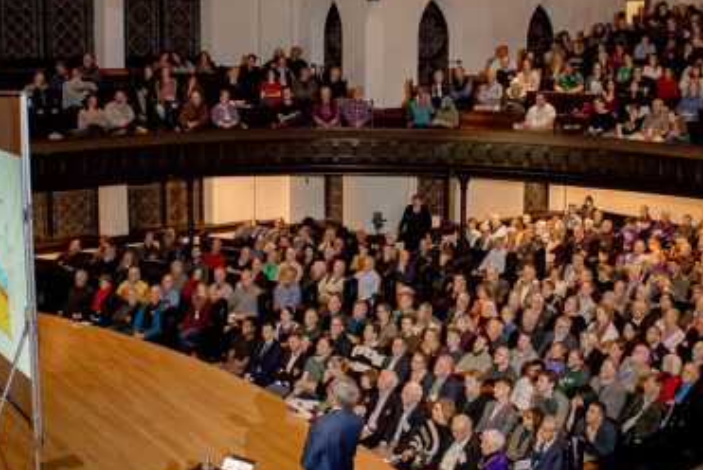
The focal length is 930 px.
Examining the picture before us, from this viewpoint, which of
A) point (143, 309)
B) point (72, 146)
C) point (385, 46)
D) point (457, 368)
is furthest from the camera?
point (385, 46)

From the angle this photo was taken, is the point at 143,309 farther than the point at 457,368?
Yes

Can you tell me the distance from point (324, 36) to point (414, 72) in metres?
2.06

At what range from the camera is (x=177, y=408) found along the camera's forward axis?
7.84 metres

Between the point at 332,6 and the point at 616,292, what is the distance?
9.54 metres

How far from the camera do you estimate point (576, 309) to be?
11.2m

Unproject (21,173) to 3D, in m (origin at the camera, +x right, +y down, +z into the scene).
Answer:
(-1.74, -0.33, 4.97)

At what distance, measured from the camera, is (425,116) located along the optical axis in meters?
16.5

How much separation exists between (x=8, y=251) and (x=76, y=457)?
2086 mm

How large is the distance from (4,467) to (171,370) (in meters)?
2.21

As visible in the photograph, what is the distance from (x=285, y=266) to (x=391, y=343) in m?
2.64

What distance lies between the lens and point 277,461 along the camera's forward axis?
7.13 metres

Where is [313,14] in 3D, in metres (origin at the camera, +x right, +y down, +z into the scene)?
(-0.78, -4.56, 18.94)

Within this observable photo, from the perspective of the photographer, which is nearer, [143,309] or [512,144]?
[143,309]

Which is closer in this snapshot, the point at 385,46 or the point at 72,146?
the point at 72,146

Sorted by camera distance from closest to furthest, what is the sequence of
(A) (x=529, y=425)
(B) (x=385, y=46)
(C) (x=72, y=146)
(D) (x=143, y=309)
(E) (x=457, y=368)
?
(A) (x=529, y=425) → (E) (x=457, y=368) → (D) (x=143, y=309) → (C) (x=72, y=146) → (B) (x=385, y=46)

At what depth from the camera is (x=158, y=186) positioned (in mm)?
18703

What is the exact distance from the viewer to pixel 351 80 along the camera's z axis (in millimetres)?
18242

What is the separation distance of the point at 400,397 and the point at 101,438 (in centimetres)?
281

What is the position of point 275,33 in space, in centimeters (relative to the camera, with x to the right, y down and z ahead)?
(-159, -424, 1932)

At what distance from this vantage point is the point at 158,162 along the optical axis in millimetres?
15359

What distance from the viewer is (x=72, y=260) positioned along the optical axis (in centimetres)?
1485

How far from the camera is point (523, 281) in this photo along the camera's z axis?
1200 centimetres
